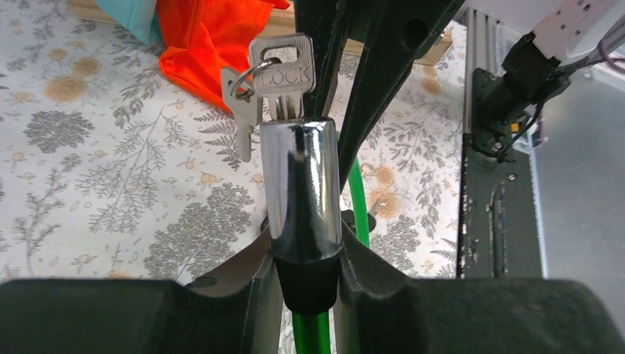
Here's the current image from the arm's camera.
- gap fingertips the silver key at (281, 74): 8 cm.
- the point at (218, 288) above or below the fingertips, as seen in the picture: Below.
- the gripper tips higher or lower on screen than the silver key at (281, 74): Lower.
